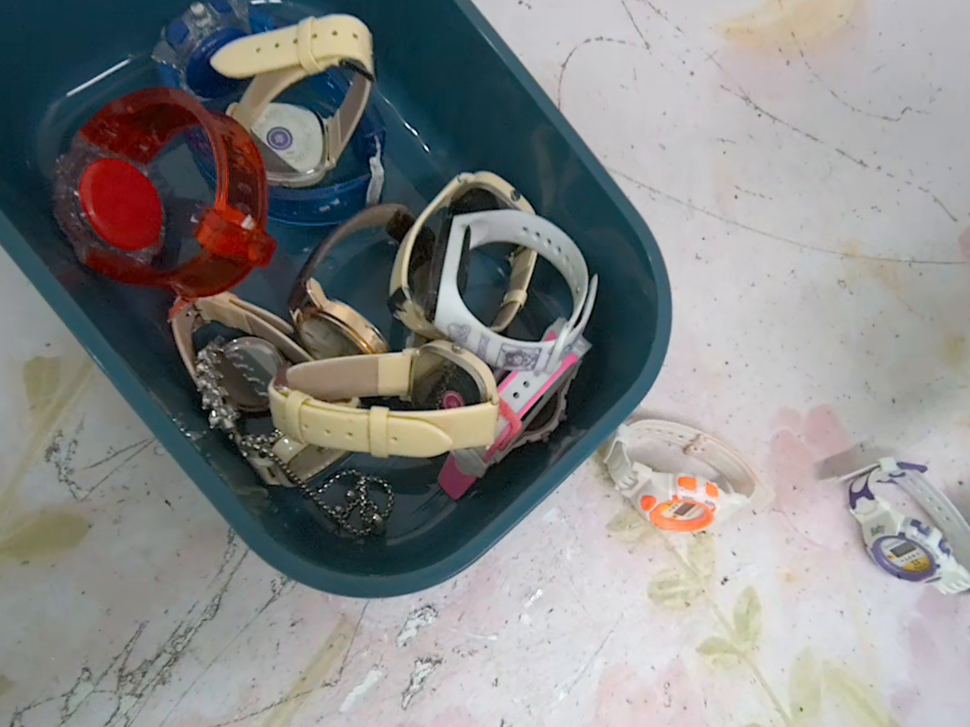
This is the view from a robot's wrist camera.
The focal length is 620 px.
> Which sits closer to the frame's left border: the orange-and-white watch at (685, 502) or the beige-strapped watch at (307, 391)?
A) the beige-strapped watch
B) the orange-and-white watch
A
> Turned a quarter turn clockwise, would the beige-strapped watch at (307, 391) sit above the orange-and-white watch at (685, 502) in the picture?
A) yes
B) no
A
> In top-left-origin pixel coordinates, would checking whether the y of the orange-and-white watch at (685, 502) exceeds the y of the beige-strapped watch at (307, 391) return true?
A) yes
B) no
A
